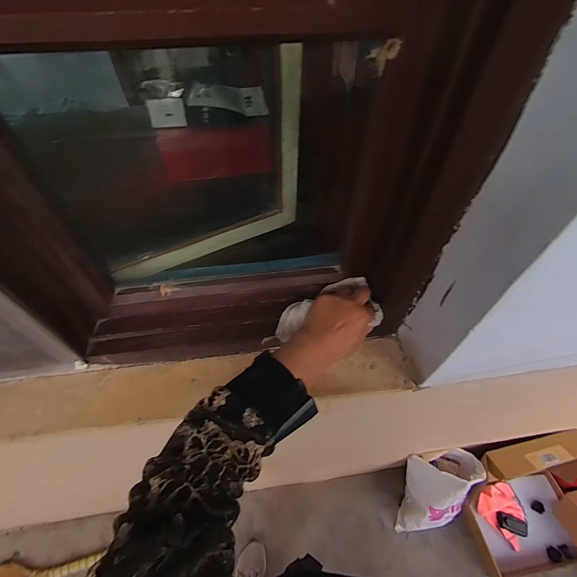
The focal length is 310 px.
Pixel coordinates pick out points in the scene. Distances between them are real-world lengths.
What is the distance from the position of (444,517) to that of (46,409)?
1189 millimetres

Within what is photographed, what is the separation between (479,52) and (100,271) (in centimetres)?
49.7

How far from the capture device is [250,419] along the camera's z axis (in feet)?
0.991

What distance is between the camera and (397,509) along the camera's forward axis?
3.700 feet

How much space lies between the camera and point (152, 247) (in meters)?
0.943

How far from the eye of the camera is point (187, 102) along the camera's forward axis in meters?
0.879

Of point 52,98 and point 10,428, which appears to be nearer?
point 10,428

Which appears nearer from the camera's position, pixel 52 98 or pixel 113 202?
pixel 113 202

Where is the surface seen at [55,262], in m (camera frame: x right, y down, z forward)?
(-0.290, -0.033, 0.382)

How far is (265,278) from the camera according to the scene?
49.6 cm

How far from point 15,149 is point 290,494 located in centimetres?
134.6

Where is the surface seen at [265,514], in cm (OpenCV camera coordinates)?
(-8.5, 82.6, 111.8)

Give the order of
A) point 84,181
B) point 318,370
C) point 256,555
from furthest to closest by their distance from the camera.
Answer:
1. point 256,555
2. point 84,181
3. point 318,370

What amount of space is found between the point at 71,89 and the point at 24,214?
2.209 meters

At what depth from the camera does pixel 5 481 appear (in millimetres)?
1008

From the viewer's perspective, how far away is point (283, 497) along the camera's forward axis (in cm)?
119.0

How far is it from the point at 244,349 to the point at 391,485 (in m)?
1.032

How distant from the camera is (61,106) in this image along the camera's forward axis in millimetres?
1918

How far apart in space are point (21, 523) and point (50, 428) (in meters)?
1.034

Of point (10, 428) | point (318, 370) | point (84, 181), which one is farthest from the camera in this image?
point (84, 181)

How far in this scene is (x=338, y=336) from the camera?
1.287 ft

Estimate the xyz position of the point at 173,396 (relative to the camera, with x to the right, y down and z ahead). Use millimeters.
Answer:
(-174, 162, 461)

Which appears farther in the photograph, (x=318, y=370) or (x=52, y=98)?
(x=52, y=98)
